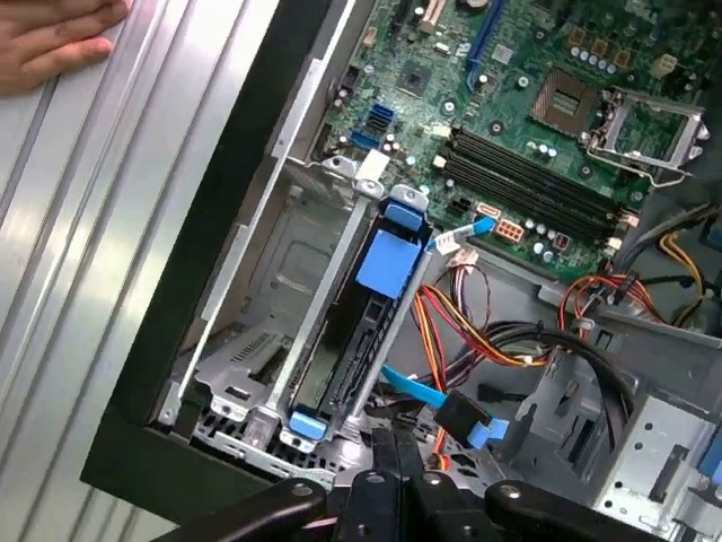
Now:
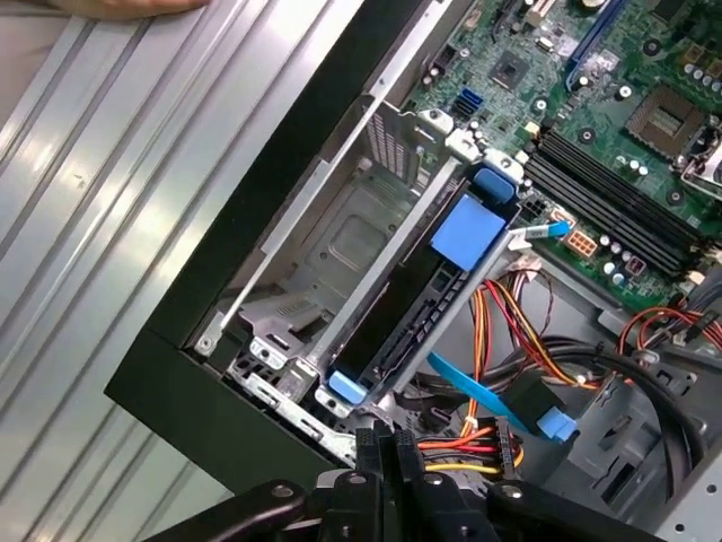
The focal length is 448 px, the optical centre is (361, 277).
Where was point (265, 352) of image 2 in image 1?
[226, 408]
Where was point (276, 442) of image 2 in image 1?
[252, 489]
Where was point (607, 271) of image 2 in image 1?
[537, 251]
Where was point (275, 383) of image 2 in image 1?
[243, 431]
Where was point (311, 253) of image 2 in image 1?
[262, 283]
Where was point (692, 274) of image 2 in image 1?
[610, 241]
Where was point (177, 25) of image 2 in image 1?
[82, 81]
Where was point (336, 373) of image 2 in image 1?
[295, 414]
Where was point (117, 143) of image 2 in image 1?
[47, 213]
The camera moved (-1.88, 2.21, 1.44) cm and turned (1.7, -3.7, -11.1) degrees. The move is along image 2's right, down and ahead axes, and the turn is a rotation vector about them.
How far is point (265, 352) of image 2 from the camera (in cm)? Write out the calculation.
Match in image 1: (226, 408)
Lens distortion: small
Without the rotation = (226, 408) rotated by (-1.7, 3.7, 11.1) degrees = (232, 394)
Shift in y = 394 − 352 = 42 px
Pixels from centre = 394 − 277 = 117 px
Depth = (focal length × move down − pixels from centre × move ahead) ÷ shift = (448 × 2.21 − 117 × 1.44) ÷ 42 = (990.08 − 168.48) ÷ 42 = 821.6 ÷ 42 = 19.6 cm
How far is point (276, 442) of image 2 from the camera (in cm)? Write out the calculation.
Match in image 1: (252, 489)
Lens distortion: small
Without the rotation = (252, 489) rotated by (-1.7, 3.7, 11.1) degrees = (241, 480)
Shift in y = 480 − 442 = 38 px
Pixels from centre = 480 − 277 = 203 px
Depth = (focal length × move down − pixels from centre × move ahead) ÷ shift = (448 × 2.21 − 203 × 1.44) ÷ 38 = (990.08 − 292.32) ÷ 38 = 697.76 ÷ 38 = 18.4 cm
